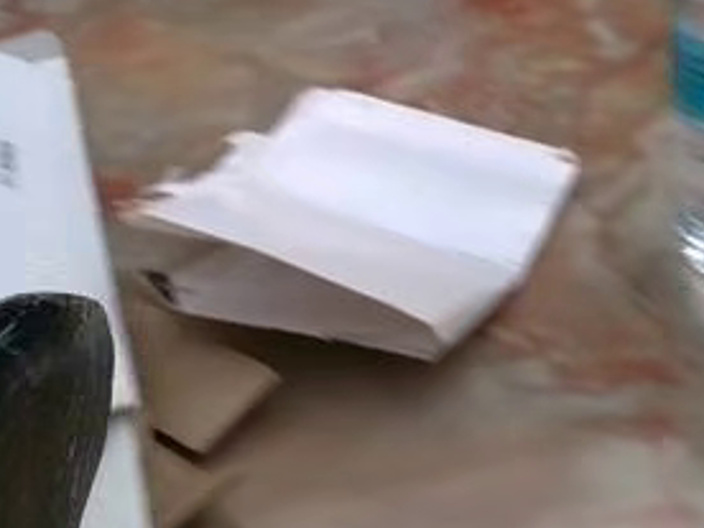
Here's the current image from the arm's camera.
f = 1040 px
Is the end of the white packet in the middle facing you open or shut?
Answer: It is open, with a gap showing between its top and bottom layers.
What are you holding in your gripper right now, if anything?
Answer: No object can be seen held in the gripper, though only a dark part at the lower left is in view.
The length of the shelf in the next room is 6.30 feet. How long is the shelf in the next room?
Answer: 6.30 feet
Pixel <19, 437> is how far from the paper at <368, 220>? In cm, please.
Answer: approx 19.6 cm
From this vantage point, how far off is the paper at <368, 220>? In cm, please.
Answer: Roughly 27.0 cm.
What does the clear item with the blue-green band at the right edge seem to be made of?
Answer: It seems to be made of clear plastic.
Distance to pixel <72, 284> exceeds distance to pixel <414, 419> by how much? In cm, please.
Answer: I'd say 3.6 cm.
